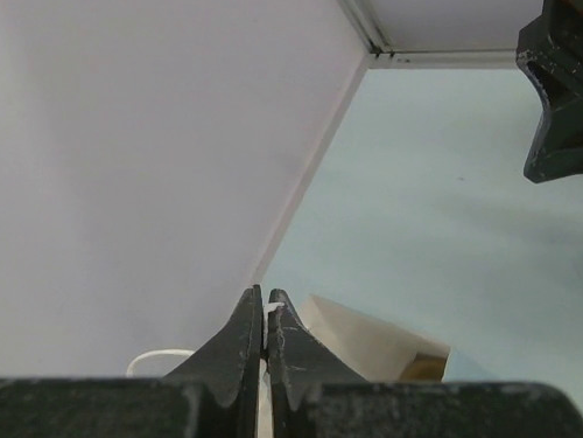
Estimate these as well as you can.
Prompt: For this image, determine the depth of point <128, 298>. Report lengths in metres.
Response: 0.600 m.

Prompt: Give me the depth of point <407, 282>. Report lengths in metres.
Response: 0.591 m.

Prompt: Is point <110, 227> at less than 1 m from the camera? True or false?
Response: True.

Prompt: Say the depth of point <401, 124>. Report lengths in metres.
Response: 0.710 m.

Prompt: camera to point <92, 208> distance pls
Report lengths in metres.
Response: 0.540 m.

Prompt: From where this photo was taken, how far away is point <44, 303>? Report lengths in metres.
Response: 0.520 m.

